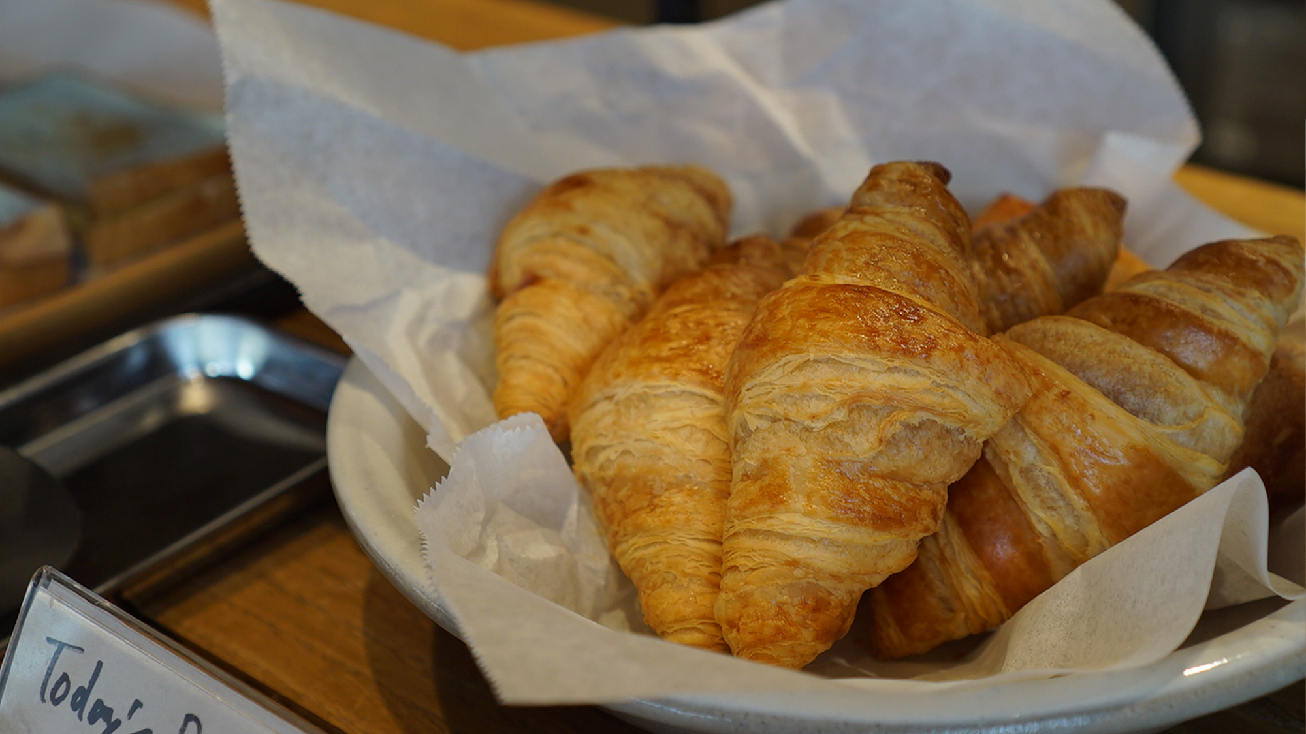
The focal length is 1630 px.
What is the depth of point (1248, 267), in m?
0.45
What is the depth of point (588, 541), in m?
0.48
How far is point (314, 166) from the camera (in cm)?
55.2
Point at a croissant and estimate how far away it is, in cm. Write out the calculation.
Pixel: (853, 413)
Endpoints: (766, 659), (939, 166)
Size in the image = √((939 − 766)² + (659 − 166)²) = 522 px
True size ≈ 13.5 cm
Depth = focal length × true size / size in the image = 1630 × 13.5 / 522 = 42.2 cm
